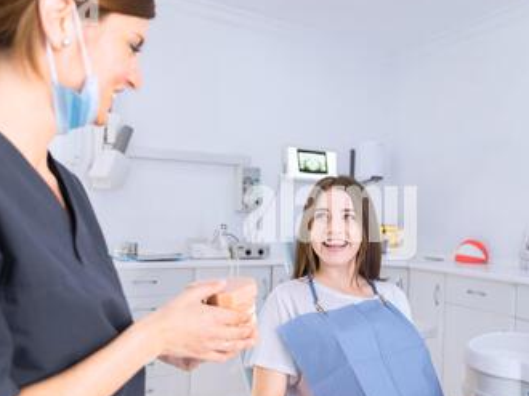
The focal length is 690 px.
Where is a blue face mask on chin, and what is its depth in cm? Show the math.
Position in the image: (71, 98)
Opposite edges: (74, 129), (76, 10)
Span in the image = sqrt((76 - 74)^2 + (129 - 10)^2) = 119 px
Real span: about 18.3 cm
Depth = focal length * real span / span in the image = 690 * 18.3 / 119 = 106.1 cm
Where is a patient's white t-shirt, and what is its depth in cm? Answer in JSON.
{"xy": [284, 361], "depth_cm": 156.2}
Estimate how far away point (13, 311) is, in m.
0.98
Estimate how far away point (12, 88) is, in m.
1.02
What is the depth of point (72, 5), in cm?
102.3
